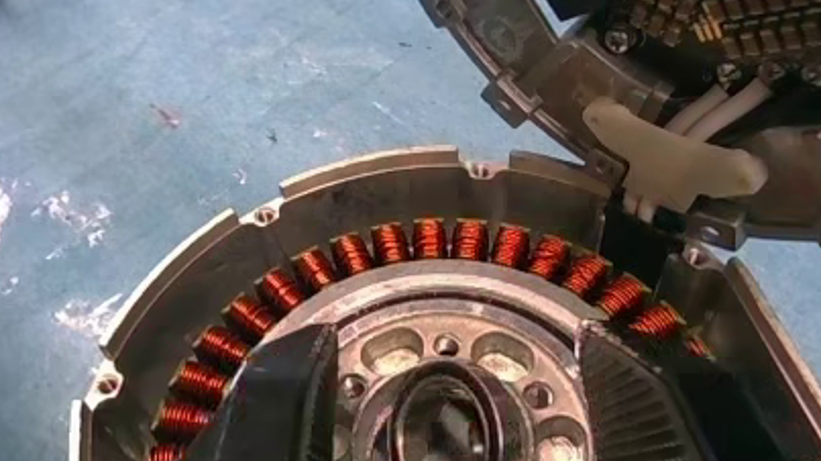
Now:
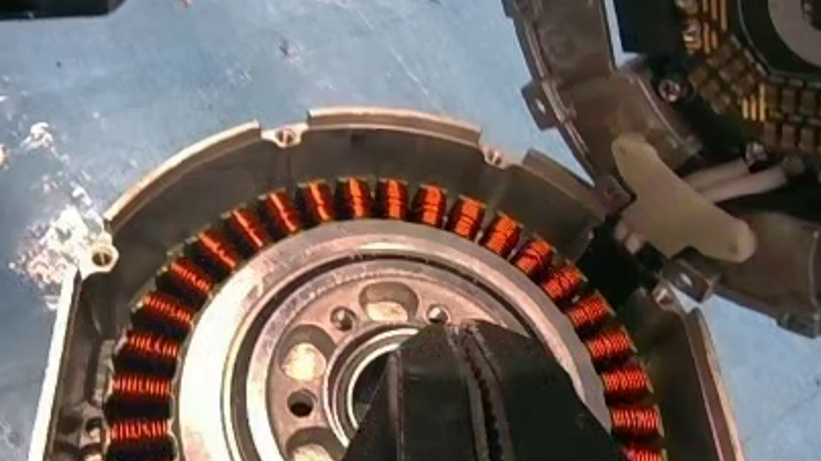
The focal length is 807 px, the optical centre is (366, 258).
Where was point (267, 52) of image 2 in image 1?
[257, 144]
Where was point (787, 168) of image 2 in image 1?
[765, 77]
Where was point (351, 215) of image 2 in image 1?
[349, 272]
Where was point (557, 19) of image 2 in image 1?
[485, 13]
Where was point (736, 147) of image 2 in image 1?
[707, 75]
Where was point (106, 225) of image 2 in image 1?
[105, 352]
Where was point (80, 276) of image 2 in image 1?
[88, 408]
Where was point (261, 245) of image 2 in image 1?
[266, 328]
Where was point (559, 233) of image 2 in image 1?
[571, 225]
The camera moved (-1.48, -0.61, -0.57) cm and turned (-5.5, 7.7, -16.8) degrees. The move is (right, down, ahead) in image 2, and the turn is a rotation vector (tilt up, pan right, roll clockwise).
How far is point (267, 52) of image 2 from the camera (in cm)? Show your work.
Match in image 1: (257, 144)
Lens distortion: small
With the camera's turn undone = (257, 144) rotated by (5.5, -7.7, 16.8) degrees = (193, 16)
Disparity in x = 193 - 267 = -74 px
Pixels from centre = 193 - 366 = -173 px
Depth = (focal length * move right - pixels from centre * move ahead) / disparity = (807 * (-1.48) - (-173) * (-0.57)) / (-74) = (-1194.36 - 98.61) / (-74) = -1292.97 / (-74) = 17.5 cm
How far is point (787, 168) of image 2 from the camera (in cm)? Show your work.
Match in image 1: (765, 77)
Lens distortion: small
With the camera's turn undone = (765, 77) rotated by (5.5, -7.7, 16.8) degrees = (689, 112)
Disparity in x = 689 - 787 = -98 px
Pixels from centre = 689 - 366 = 323 px
Depth = (focal length * move right - pixels from centre * move ahead) / disparity = (807 * (-1.48) - 323 * (-0.57)) / (-98) = (-1194.36 - (-184.11)) / (-98) = -1010.25 / (-98) = 10.3 cm
